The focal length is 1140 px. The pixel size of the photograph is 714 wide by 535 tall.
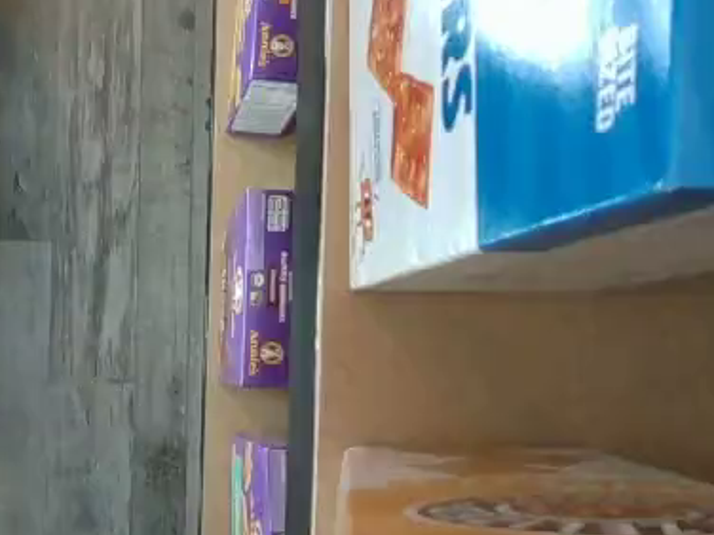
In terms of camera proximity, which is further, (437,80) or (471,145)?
(437,80)

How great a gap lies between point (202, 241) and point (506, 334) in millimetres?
736

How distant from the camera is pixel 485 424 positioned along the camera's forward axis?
0.343m

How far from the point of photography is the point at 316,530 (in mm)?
330

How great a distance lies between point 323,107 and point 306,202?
35 millimetres

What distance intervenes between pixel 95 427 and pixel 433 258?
83.4 centimetres

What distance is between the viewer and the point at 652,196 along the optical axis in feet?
0.458

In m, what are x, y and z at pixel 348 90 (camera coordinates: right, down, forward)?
(-0.003, -0.053, 0.345)

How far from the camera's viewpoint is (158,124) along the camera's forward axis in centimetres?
105.8

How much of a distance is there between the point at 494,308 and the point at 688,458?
0.077 metres

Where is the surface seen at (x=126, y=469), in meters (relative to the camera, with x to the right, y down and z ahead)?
(-0.208, 0.182, 1.025)

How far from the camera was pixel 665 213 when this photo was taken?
0.155 meters

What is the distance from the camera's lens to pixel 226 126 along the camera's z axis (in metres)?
0.992

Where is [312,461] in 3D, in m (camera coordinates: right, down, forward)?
(-0.014, 0.060, 0.351)

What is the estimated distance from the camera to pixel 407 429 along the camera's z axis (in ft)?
1.112

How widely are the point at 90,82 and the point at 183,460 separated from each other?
355mm

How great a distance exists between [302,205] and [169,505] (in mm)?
700

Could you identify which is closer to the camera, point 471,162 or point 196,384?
point 471,162

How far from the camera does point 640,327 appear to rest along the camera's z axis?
13.98 inches

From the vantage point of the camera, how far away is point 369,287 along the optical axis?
31.8 centimetres

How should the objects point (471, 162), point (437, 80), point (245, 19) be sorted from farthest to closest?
1. point (245, 19)
2. point (437, 80)
3. point (471, 162)

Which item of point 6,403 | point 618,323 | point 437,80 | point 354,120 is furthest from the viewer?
point 6,403

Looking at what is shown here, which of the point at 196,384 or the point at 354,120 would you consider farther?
the point at 196,384
